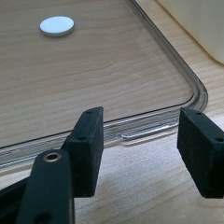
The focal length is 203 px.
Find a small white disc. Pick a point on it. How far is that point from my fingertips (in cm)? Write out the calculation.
Where the fingertips would meet: at (139, 125), depth ≈ 11.4 cm
Small white disc: at (56, 26), depth ≈ 21.7 cm
Forward = object depth − fingertip depth = 21.7 − 11.4 = 10.3 cm
Right of the fingertips ≈ -8.1 cm
Down from the fingertips ≈ -10.0 cm
Total distance = √(forward² + right² + down²) = √(10.3² + (-8.1)² + (-10.0)²) = 16.5 cm
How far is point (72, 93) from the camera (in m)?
0.160
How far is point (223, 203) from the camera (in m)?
0.112
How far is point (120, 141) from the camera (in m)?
0.135
